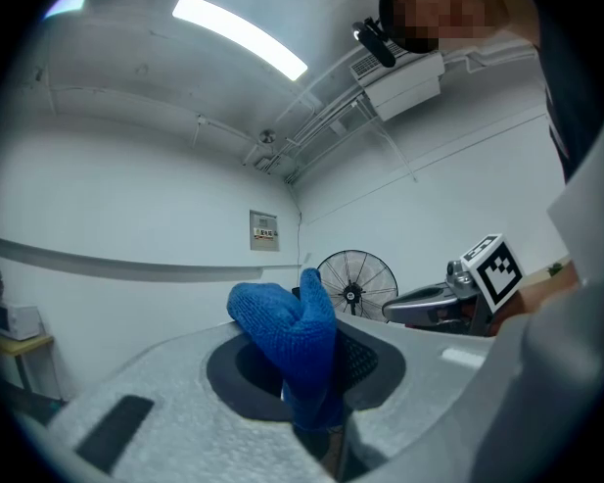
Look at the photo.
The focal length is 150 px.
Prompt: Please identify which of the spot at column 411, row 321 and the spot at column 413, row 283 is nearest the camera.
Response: the spot at column 411, row 321

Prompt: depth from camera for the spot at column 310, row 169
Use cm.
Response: around 242 cm

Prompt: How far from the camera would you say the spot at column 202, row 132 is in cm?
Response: around 138 cm

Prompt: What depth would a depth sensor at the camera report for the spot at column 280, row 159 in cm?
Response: around 209 cm

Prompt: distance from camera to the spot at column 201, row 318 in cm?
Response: around 125 cm

